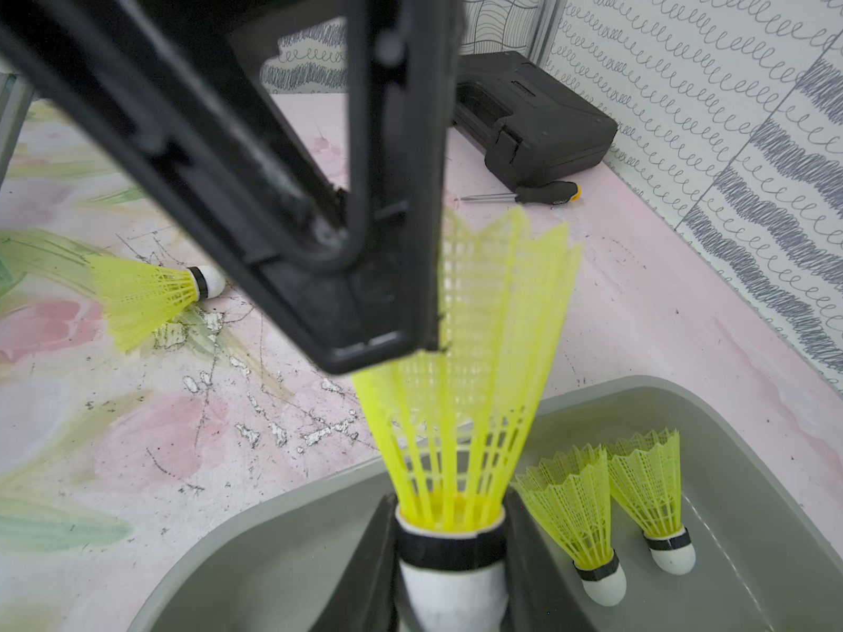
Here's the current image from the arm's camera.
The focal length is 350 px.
Relative to the gripper, how far over to the left or right is the black case at (538, 128)?
=> right: 11.3 cm
Relative to the gripper, how far over to the left or right is the screwdriver at (559, 191)?
=> right: 14.2 cm
Tell me how much farther the gripper must advance to line up with the black case at (538, 128).
=> 42.5 cm
What's the range from the camera to the screwdriver at (559, 191)?
=> 44.8 cm
